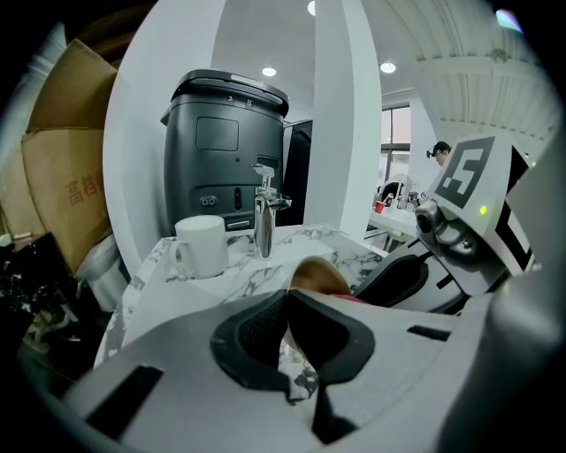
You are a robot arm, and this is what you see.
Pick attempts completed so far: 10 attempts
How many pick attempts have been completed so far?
10 attempts
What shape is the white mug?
The mug is roughly cylindrical with a looped handle on its side.
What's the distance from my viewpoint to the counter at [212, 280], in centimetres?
Roughly 21.5cm.
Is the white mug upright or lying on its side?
It is upright.
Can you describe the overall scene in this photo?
A gripper with black fingertips is in front of a marble-patterned table in a bright indoor space with white walls. A white mug, a shiny metal object and a large dark machine are at the table, and a second gripper-like device with a black and white marker is on the right. Cardboard is on the left, and a person in a dark cap is in the background.
